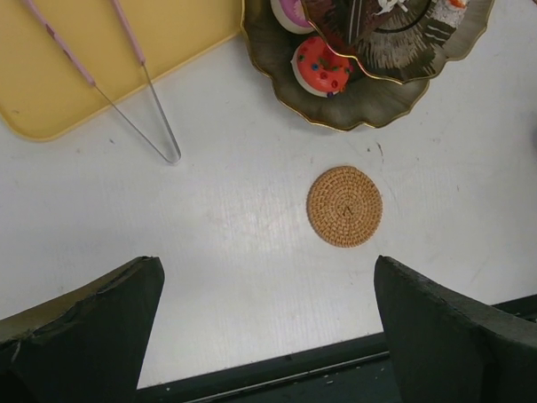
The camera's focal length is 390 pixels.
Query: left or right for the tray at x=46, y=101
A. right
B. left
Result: B.
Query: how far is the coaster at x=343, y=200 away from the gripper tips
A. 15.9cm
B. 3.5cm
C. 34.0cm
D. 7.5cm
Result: C.
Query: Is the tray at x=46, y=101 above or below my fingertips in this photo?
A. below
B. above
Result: B.
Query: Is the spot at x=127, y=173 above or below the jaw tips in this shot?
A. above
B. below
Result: A.
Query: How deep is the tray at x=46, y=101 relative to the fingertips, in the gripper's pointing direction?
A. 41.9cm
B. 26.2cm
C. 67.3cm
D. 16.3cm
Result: B.
